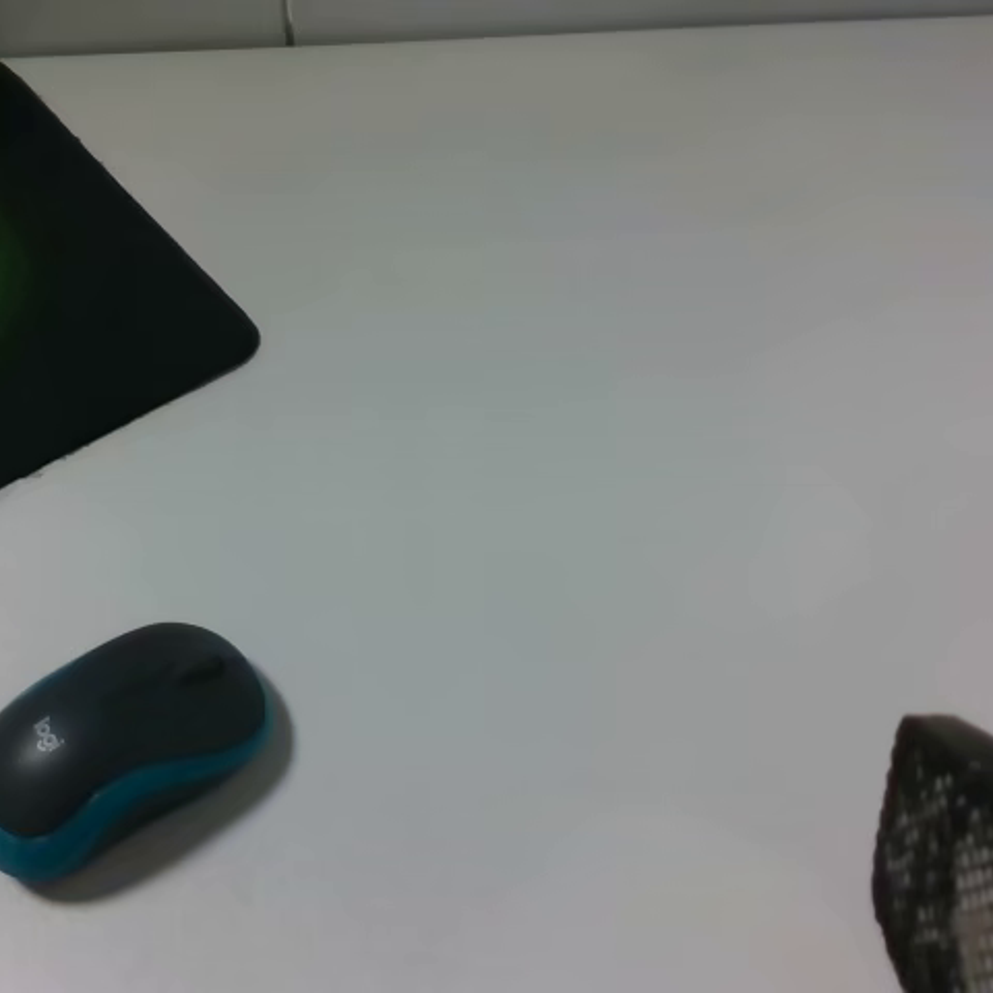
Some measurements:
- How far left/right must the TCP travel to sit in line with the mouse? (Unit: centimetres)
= left by 7.1
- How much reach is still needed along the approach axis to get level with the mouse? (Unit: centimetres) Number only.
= 21.1
